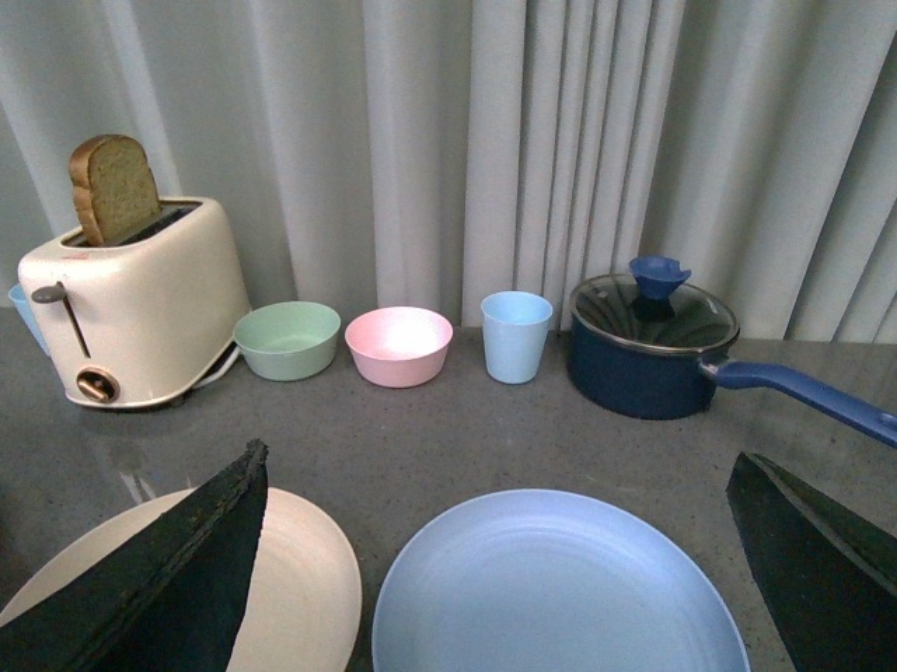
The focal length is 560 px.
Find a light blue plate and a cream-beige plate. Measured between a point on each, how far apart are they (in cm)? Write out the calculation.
Light blue plate: at (559, 590), depth ≈ 38.7 cm
Cream-beige plate: at (302, 574), depth ≈ 38.9 cm
Gap in the image plane ≈ 18.0 cm
Depth gap = 38.9 − 38.7 = 0.2 cm
Straight-line distance = √(gap in the image plane² + depth gap²) = √(18.0² + 0.2²) = 18.0 cm
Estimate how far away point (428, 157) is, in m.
0.61
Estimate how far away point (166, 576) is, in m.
0.07
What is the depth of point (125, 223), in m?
0.57
